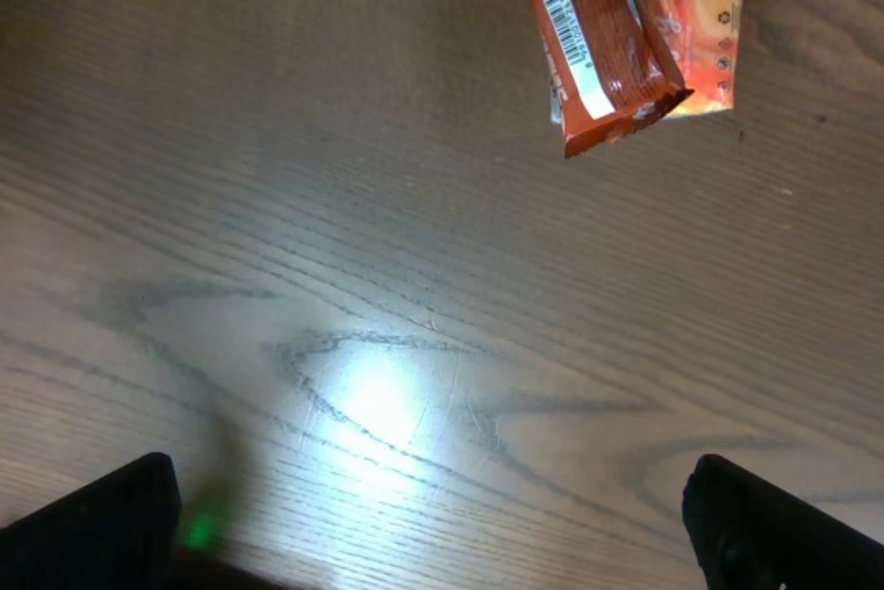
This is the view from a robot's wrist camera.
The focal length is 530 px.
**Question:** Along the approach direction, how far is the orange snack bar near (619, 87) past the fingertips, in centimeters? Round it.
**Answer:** 14 cm

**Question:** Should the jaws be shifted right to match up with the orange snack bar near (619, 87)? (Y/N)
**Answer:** Y

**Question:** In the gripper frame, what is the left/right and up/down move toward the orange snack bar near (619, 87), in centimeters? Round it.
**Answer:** right 7 cm, then up 6 cm

